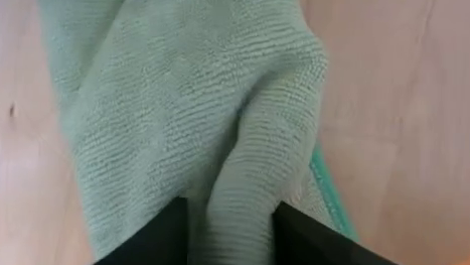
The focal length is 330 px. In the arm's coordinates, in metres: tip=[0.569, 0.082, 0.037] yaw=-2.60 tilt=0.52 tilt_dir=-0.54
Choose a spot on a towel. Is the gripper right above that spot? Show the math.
Towel: at (246, 169)
Going straight down, the gripper lands at: (224, 224)
Gap right in the picture ~ 0.008 m
Gap up in the picture ~ 0.017 m
Picture right, in the arm's axes = (cos(yaw), sin(yaw)) = (cos(-2.60), sin(-2.60)) = (-0.857, -0.516)
Picture up, in the arm's axes = (-sin(yaw), cos(yaw)) = (0.516, -0.857)
Move = gap right * picture right + gap up * picture up = 0.008 * (-0.857, -0.516) + 0.017 * (0.516, -0.857) = (0.002, -0.019) m
Target = tip + move = (0.569, 0.082) + (0.002, -0.019) = (0.571, 0.063) m
Length of the move = sqrt(0.002**2 + (-0.019)**2) = 0.019 m
Lined up (within 0.02 m)? 0.019 < 0.02, so yes
